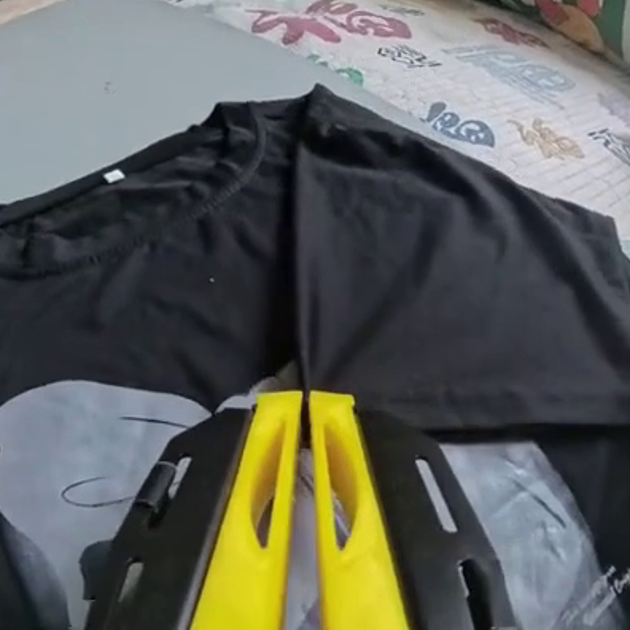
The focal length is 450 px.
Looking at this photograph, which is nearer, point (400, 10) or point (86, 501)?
point (86, 501)

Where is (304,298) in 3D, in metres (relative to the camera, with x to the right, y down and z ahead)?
(-0.010, -0.018, 0.464)

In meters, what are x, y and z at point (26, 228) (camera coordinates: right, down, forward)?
(-0.390, -0.131, 0.538)

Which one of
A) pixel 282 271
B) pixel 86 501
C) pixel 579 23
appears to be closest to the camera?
pixel 86 501

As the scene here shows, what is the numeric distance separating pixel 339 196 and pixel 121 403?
0.354 metres

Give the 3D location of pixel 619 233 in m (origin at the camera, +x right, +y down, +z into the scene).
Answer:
(0.481, -0.146, 0.621)

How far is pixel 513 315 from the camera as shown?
0.467 metres

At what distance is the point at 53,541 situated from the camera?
0.316m

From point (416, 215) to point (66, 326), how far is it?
0.427 metres

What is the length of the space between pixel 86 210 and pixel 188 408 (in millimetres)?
334

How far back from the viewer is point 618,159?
0.770 metres

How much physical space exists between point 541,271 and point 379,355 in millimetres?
243

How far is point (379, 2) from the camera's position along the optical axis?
51.86 inches

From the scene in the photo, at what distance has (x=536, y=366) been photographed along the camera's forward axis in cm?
43.1

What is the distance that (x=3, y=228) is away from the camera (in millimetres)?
541

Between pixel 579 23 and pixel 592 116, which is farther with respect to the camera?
pixel 579 23

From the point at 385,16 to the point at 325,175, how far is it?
955 mm

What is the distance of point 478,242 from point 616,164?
1.663 feet

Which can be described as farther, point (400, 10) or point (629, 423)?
point (400, 10)

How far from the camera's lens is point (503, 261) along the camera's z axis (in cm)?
51.1

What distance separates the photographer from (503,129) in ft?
2.539

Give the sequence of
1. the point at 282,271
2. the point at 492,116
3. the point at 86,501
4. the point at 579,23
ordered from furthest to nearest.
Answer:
1. the point at 579,23
2. the point at 492,116
3. the point at 282,271
4. the point at 86,501

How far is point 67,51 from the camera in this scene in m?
1.049
